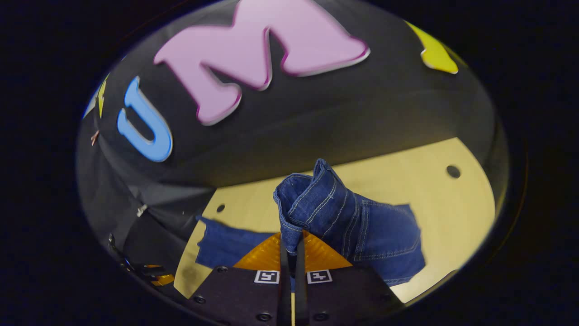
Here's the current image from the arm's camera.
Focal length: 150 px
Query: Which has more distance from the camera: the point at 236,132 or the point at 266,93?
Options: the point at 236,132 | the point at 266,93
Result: the point at 236,132
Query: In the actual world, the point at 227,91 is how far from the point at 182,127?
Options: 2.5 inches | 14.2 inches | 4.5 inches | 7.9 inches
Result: 7.9 inches
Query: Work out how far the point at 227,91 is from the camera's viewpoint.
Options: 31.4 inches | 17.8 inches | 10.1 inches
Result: 10.1 inches
